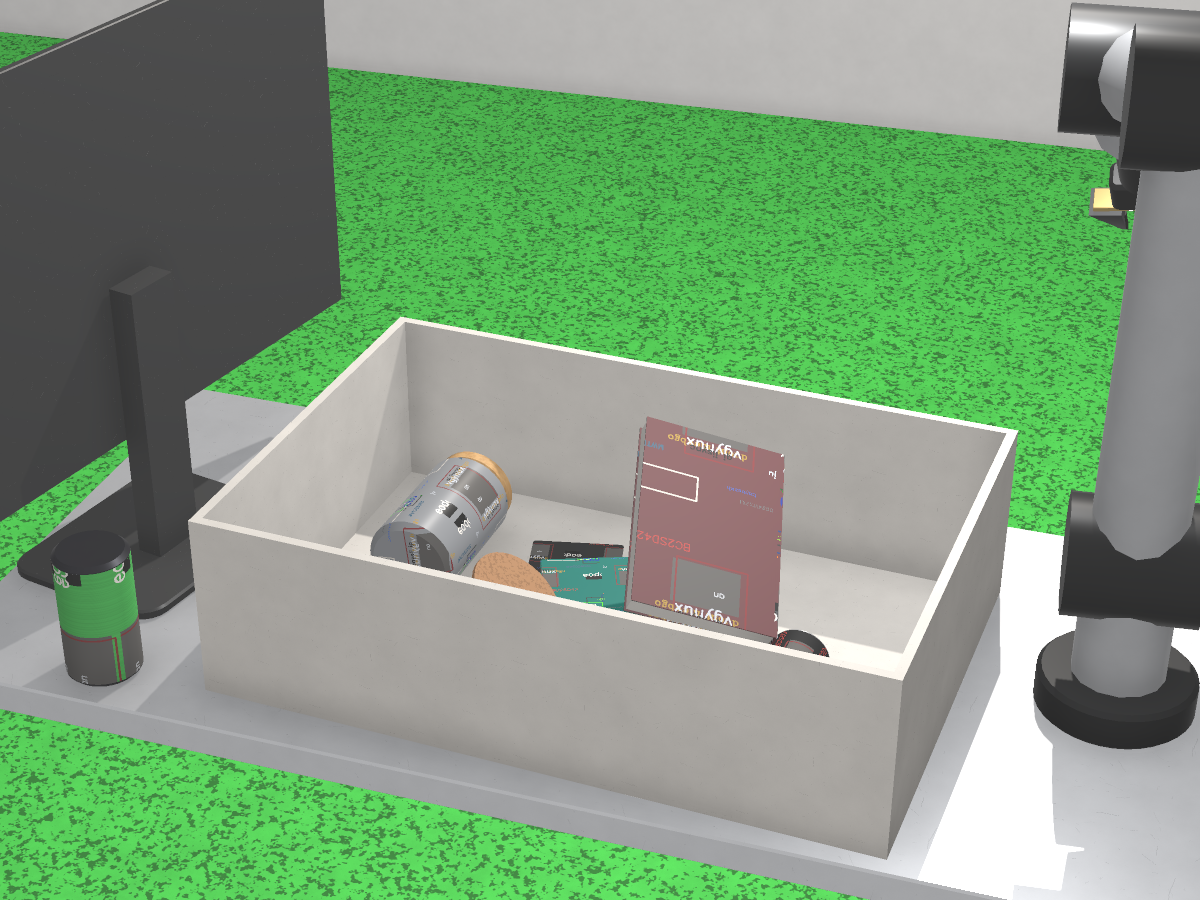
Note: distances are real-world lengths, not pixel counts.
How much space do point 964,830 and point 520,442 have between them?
622mm

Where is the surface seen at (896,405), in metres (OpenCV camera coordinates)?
(0.544, -0.082, 4.108)

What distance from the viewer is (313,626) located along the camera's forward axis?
1.83 m

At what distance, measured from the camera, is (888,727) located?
1667 mm

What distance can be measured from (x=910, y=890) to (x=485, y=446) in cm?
67.4

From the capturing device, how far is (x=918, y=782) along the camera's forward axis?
1.80 m

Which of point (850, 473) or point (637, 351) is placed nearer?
point (850, 473)

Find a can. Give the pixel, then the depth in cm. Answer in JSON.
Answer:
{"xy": [97, 607], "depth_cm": 187.3}

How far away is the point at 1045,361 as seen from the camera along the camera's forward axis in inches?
167.74

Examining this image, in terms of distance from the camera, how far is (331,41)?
5577 mm

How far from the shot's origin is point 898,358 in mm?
4269

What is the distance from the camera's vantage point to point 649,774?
1.78 m

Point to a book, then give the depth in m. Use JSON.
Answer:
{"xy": [706, 532], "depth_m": 1.914}

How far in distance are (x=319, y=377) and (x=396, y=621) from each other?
2438 mm

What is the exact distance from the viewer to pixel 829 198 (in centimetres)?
492.1

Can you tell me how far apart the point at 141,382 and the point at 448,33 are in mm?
3623

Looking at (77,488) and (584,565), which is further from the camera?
(77,488)

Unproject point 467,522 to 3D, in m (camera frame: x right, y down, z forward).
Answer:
(-0.120, 0.066, 2.024)

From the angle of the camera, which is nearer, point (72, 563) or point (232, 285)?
point (72, 563)
